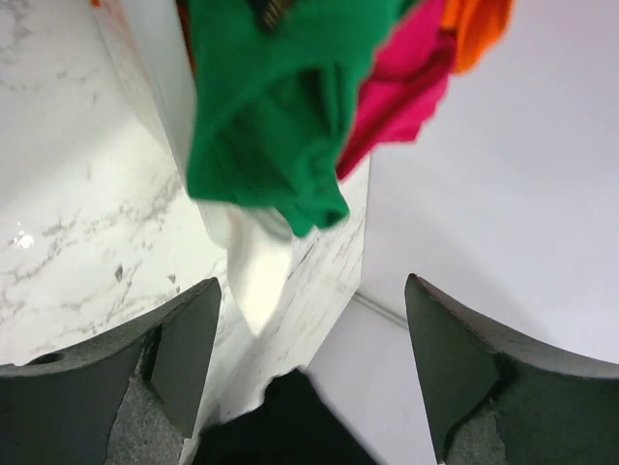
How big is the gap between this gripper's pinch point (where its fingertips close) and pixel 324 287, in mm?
674

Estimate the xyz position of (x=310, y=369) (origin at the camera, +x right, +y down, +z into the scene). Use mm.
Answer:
(-12, 390, 1092)

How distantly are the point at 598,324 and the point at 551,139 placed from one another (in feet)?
1.364

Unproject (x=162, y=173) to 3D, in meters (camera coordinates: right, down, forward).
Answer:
(-0.114, -0.045, 0.283)

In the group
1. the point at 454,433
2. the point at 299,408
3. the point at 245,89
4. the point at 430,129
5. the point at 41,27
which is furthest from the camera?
the point at 430,129

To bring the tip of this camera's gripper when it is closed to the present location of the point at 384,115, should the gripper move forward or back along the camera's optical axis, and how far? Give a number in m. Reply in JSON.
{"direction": "forward", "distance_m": 0.084}

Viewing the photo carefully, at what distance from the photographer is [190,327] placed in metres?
0.110

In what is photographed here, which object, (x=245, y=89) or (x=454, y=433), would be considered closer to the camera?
(x=454, y=433)

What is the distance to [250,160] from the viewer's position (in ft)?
0.476

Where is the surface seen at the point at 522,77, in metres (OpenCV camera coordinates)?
(0.239, -0.180, 0.432)

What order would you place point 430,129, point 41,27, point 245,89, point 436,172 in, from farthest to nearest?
point 436,172 > point 430,129 > point 41,27 > point 245,89

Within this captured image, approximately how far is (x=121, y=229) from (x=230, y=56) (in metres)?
0.198

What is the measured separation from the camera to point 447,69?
23.1cm

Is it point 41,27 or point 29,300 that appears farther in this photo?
point 29,300

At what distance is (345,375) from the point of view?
1.080m

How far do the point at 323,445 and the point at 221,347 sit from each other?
7.14 inches

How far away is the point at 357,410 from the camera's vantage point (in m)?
1.033

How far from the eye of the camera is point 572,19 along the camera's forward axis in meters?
0.365

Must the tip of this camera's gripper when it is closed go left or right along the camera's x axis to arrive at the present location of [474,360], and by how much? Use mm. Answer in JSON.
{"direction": "right", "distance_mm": 37}

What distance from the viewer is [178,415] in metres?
0.101

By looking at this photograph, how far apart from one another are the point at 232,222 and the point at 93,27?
128 mm

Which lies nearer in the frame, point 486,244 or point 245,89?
point 245,89

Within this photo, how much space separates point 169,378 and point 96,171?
0.188m

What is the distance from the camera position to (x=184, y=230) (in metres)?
0.334

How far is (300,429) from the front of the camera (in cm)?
49.5

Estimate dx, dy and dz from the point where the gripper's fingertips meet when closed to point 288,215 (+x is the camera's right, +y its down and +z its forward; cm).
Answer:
(-1.3, -2.9, 6.5)

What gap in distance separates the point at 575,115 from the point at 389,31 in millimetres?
403
